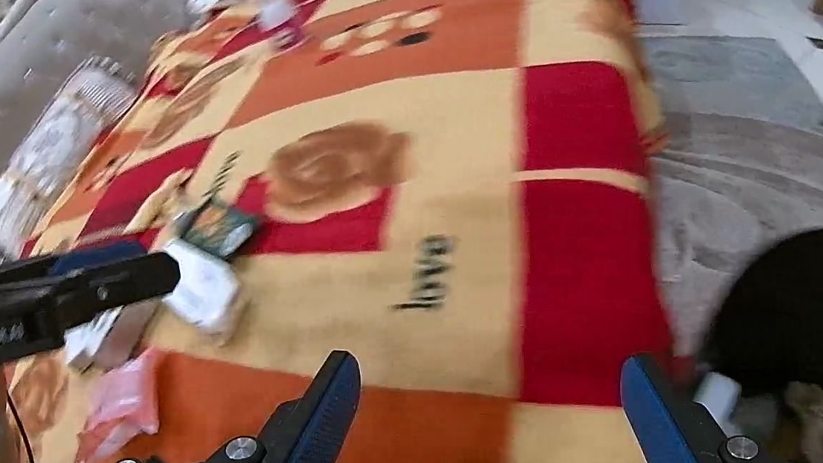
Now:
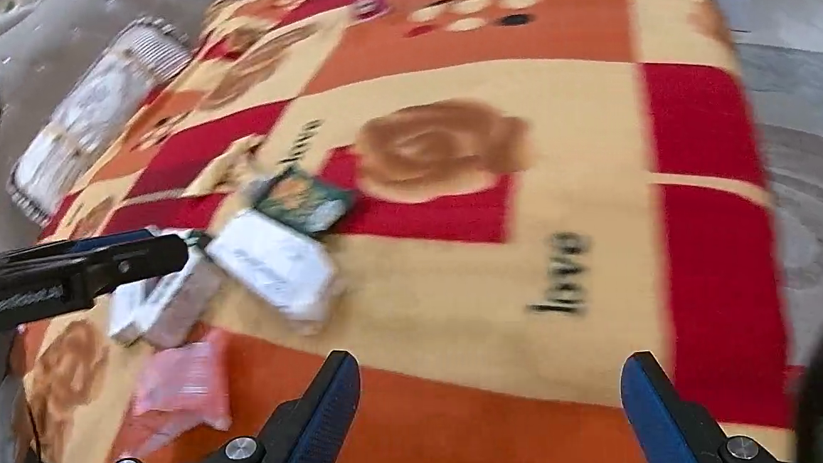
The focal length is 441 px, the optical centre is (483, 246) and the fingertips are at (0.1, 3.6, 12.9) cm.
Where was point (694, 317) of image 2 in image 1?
[547, 303]
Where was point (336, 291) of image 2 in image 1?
[240, 306]
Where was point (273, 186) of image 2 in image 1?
[196, 216]
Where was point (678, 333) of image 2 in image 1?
[531, 320]
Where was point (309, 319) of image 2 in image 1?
[216, 332]
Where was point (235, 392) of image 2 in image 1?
[164, 401]
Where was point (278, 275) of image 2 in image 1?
[195, 295]
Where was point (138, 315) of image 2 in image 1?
[88, 342]
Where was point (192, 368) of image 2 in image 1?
[128, 382]
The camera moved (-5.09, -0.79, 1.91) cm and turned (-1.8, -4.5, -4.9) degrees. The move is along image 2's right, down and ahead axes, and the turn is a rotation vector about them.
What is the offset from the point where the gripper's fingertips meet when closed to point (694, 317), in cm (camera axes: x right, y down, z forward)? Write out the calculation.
In image 1: (547, 303)
Lens distortion: too large to triangulate
Depth by eye ≈ 18.3 cm
Right of the camera ≈ 9.6 cm
Down from the camera ≈ 3.2 cm
Offset = (right, down, depth) − fingertips = (9.6, 3.2, 18.3) − (0.1, 3.6, 12.9) = (9.5, -0.4, 5.4) cm
Between the fingers? no
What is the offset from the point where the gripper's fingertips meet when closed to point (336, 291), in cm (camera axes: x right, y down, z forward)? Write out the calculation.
In image 1: (240, 306)
Lens distortion: too large to triangulate
Depth by eye ≈ 23.2 cm
Right of the camera ≈ -8.1 cm
Down from the camera ≈ 2.5 cm
Offset = (right, down, depth) − fingertips = (-8.1, 2.5, 23.2) − (0.1, 3.6, 12.9) = (-8.2, -1.1, 10.3) cm
Between the fingers? no
